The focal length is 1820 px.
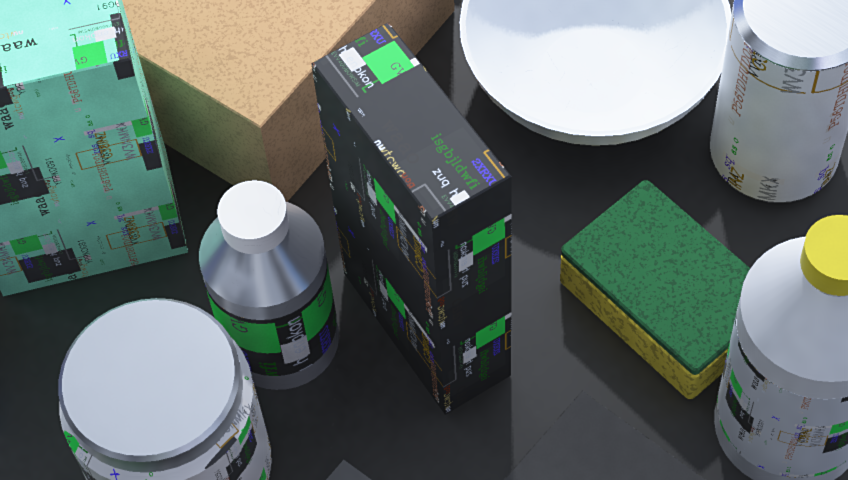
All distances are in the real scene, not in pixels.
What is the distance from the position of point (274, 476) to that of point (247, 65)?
7.84 inches

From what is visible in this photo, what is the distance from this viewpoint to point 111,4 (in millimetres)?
798

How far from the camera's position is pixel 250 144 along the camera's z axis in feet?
2.92

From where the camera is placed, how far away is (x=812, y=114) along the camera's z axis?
85.4 cm

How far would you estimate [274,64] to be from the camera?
886 millimetres

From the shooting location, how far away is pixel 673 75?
95.9 cm

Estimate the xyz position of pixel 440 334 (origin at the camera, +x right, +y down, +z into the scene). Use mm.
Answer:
(7, 42, 802)

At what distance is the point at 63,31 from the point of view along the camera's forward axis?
792mm

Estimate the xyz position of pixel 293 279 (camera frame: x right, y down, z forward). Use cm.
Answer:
(-5.8, 1.8, 81.1)

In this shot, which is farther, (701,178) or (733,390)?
(701,178)

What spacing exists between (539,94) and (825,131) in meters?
0.16

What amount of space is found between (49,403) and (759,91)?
0.37 m

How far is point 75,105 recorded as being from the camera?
800 millimetres

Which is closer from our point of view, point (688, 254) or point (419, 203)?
point (419, 203)

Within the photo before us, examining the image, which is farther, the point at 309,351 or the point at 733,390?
the point at 309,351

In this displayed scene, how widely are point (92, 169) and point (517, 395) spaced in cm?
22.8

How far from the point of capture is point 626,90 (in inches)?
37.81
